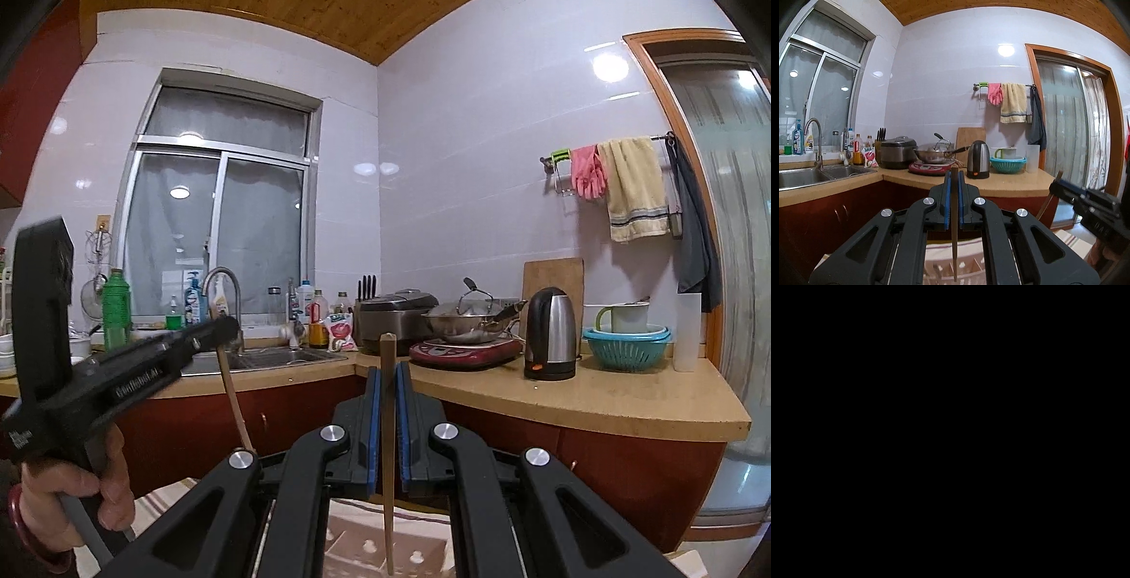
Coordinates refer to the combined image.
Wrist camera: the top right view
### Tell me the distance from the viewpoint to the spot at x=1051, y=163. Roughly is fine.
49 inches.

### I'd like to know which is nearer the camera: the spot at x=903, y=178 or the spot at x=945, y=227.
The spot at x=945, y=227.

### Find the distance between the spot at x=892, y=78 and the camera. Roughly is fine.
60 inches.

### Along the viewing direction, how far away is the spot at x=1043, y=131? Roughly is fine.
37 inches.

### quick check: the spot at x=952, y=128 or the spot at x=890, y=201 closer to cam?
The spot at x=890, y=201.

